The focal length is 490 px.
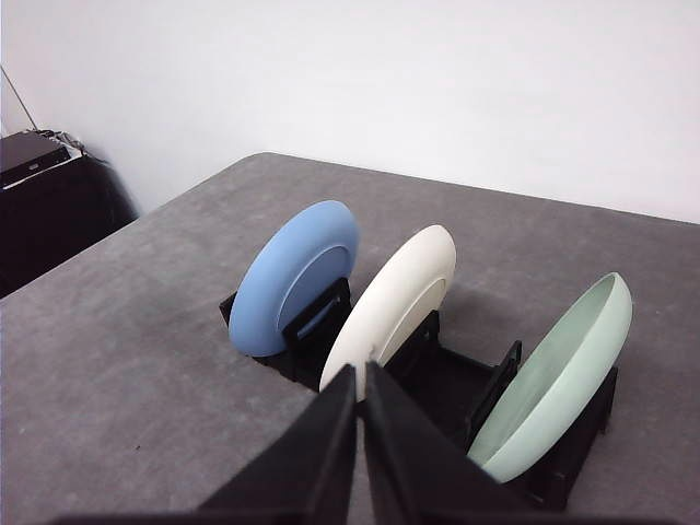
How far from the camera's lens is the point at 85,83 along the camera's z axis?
1.492m

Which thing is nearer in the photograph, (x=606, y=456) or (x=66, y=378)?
(x=606, y=456)

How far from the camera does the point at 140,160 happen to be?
1.569 meters

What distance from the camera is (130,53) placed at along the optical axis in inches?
49.39

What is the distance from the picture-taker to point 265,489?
7.2 cm

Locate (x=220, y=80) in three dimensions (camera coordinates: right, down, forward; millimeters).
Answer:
(-310, -403, 1107)

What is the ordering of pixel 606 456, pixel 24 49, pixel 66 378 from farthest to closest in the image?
1. pixel 24 49
2. pixel 66 378
3. pixel 606 456

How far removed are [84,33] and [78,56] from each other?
0.120 m

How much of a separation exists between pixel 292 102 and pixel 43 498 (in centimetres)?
78.4

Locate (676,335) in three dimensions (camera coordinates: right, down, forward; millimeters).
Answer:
(336, 79, 527)

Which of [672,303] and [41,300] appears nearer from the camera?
[672,303]

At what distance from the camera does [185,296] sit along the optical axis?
744 millimetres

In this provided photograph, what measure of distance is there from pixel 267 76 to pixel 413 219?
0.461m

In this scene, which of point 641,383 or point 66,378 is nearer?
point 641,383

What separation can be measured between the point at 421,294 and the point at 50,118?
75.05 inches

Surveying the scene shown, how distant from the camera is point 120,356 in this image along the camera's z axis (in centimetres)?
66.2

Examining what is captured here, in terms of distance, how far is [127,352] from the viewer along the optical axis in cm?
66.4

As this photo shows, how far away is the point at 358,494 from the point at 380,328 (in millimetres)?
170

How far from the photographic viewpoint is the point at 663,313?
554mm

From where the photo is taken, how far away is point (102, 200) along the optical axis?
176.0 centimetres

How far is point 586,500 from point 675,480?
2.95 inches

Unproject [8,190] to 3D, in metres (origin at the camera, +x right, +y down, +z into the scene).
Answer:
(-1.074, -0.215, 1.517)

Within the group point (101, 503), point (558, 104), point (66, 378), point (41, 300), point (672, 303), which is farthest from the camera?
point (41, 300)
